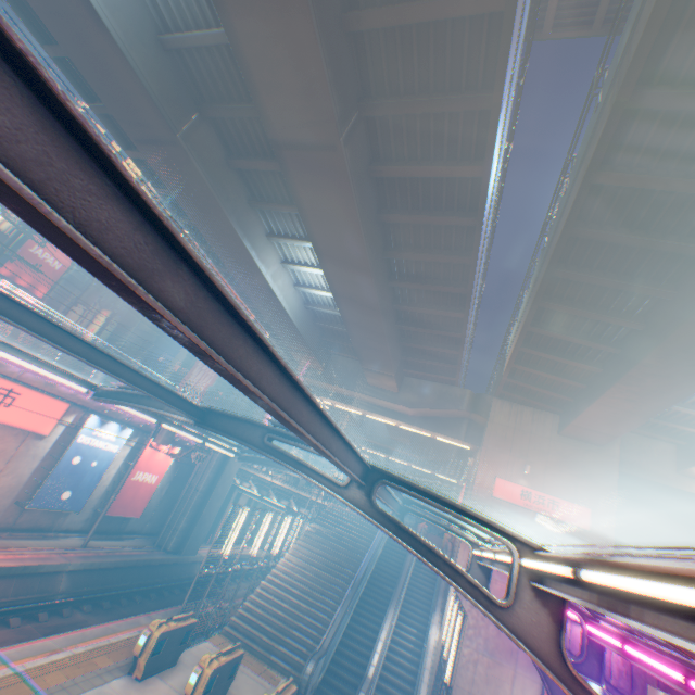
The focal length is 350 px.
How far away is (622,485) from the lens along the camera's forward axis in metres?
18.8

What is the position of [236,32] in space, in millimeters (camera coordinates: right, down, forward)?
(-2311, -6550, 7215)

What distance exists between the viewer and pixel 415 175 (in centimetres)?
1008

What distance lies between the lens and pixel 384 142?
9898 mm

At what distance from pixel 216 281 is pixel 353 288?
40.8ft

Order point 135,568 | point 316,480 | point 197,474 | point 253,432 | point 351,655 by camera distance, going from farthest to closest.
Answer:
point 197,474, point 135,568, point 351,655, point 253,432, point 316,480

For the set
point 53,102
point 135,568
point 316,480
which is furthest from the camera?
point 135,568

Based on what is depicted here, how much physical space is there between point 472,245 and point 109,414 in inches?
744

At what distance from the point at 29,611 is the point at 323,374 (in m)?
17.2

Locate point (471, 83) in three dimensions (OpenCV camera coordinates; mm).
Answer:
(2879, -6123, 8047)

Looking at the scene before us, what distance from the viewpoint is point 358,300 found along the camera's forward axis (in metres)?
14.6

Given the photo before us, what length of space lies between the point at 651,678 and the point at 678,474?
13.1m

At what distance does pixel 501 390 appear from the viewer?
20.3 metres

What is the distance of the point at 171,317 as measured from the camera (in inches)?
60.2

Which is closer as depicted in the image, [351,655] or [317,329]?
[351,655]

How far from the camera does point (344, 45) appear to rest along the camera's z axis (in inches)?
304

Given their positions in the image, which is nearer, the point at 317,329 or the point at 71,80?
the point at 71,80

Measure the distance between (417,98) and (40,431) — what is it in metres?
19.3

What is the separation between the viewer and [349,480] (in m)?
5.98

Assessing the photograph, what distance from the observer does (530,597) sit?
4.79 metres

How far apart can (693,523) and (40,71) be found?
2768cm

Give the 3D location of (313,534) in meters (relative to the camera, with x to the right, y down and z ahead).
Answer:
(-2.03, 11.14, 20.67)

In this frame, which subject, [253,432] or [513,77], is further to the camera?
[513,77]
